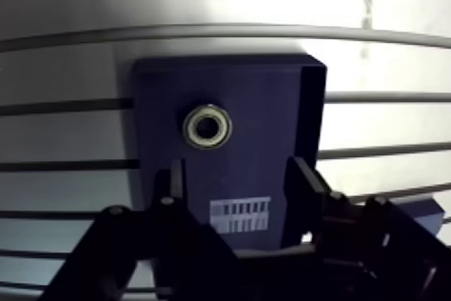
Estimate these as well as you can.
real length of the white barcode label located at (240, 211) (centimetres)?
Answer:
5.1 centimetres
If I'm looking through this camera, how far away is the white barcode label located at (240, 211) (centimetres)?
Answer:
29.5 centimetres
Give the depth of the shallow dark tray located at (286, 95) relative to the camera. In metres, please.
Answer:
0.252 metres
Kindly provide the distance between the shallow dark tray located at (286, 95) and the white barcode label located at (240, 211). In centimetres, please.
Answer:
10.4 centimetres
